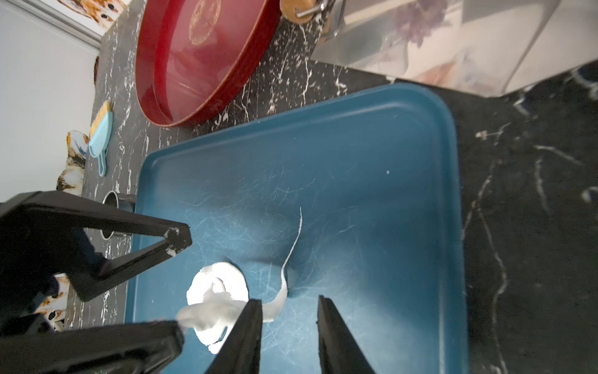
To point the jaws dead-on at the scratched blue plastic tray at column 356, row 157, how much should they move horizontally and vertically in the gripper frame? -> 46mm right and 40mm up.
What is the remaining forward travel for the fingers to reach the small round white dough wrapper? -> The small round white dough wrapper: 83mm.
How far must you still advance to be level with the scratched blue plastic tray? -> About 80mm along the axis.
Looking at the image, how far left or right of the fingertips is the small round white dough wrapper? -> About 68mm left.
